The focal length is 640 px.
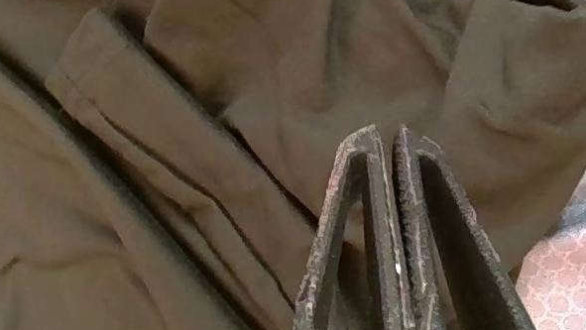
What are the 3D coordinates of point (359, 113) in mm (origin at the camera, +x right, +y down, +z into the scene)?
(23, -18, 216)

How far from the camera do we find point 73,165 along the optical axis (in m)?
0.278

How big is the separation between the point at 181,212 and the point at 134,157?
28 millimetres

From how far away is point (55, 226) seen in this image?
0.288 metres

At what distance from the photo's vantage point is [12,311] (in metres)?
0.307

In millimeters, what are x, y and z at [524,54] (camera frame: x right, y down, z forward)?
(65, -31, 174)

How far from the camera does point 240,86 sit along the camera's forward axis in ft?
0.774

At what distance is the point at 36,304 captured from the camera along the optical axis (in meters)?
0.300

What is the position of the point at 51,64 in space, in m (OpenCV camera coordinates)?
(-0.102, -0.043, 0.278)

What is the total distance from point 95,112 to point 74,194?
0.045 m

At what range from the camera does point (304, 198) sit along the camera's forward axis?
223 millimetres

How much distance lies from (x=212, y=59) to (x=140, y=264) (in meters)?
0.083

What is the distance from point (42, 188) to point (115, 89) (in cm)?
7.0

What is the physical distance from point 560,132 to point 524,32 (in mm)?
30

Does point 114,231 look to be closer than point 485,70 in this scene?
No

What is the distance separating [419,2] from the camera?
20.9cm

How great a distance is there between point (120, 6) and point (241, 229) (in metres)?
0.099

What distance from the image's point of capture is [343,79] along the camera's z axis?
21.8 cm

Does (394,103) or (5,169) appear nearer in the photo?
(394,103)

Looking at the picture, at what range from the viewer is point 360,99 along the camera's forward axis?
0.709 ft

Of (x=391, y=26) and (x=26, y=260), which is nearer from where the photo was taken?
(x=391, y=26)
